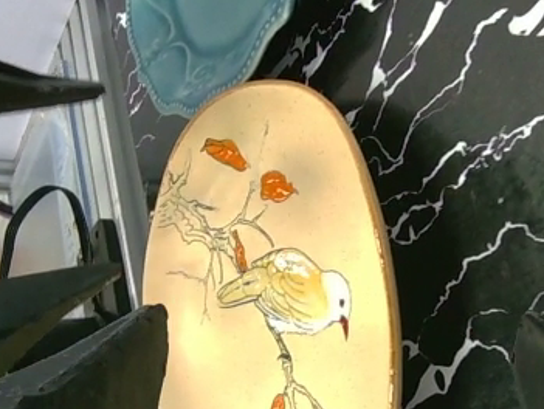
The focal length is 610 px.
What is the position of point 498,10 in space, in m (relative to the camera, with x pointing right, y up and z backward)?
(0.072, 0.062, -0.190)

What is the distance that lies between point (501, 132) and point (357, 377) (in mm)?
101

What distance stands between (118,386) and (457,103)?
0.14 m

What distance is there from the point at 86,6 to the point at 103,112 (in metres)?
0.11

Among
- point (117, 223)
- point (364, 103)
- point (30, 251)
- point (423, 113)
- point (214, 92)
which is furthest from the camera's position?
point (30, 251)

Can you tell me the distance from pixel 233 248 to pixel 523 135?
0.16 m

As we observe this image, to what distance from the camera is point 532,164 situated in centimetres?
17.7

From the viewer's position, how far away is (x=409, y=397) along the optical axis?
21.4 centimetres

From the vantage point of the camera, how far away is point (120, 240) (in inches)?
18.11

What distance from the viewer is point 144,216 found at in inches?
18.51

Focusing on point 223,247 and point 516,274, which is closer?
point 516,274

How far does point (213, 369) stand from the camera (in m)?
0.31

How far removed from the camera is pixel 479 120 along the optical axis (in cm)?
19.5

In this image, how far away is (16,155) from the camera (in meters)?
0.73

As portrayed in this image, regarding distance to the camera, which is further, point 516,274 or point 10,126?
point 10,126

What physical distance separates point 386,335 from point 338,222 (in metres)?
0.06

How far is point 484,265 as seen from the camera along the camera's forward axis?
0.622 feet

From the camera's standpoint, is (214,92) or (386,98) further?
(214,92)

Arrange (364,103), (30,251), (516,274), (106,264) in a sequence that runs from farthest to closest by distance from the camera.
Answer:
(30,251), (106,264), (364,103), (516,274)

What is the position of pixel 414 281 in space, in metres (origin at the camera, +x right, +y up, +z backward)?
(0.052, -0.028, -0.215)

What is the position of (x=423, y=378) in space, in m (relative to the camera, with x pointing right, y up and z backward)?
(0.054, -0.062, -0.209)

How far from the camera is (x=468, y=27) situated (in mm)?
200

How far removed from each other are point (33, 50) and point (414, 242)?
0.49 metres
